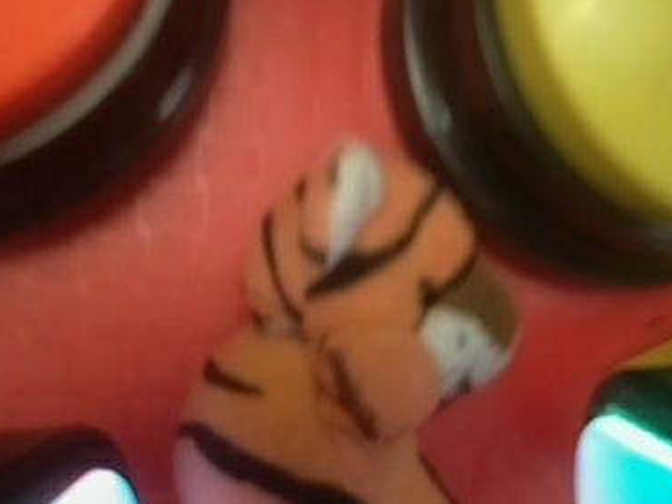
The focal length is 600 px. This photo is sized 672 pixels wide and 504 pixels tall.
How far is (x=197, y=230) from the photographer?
9.6cm

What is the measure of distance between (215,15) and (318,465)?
0.062 meters

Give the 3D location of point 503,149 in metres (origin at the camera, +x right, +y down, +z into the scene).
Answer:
(0.025, -0.015, 0.088)

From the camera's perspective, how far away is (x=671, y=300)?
0.376ft

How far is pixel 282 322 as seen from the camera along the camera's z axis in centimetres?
7.3

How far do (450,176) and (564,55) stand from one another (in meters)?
0.027

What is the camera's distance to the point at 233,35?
0.326ft

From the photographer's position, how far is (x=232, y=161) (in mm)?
98

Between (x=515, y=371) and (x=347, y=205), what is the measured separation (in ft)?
0.185

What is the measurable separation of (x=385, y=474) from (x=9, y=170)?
0.193ft

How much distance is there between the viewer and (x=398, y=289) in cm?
7.0

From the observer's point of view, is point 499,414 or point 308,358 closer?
point 308,358

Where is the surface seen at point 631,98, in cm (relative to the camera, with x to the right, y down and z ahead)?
(3.9, -2.0, 7.6)

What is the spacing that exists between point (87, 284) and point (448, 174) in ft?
0.194

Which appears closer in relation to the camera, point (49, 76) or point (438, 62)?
point (49, 76)

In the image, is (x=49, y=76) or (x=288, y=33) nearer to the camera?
(x=49, y=76)

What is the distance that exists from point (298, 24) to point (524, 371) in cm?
7.4

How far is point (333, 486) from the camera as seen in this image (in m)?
0.068

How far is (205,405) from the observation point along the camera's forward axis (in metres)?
0.074

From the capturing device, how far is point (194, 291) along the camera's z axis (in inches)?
3.76

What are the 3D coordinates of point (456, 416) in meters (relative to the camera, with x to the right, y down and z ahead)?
(0.021, 0.029, 0.104)
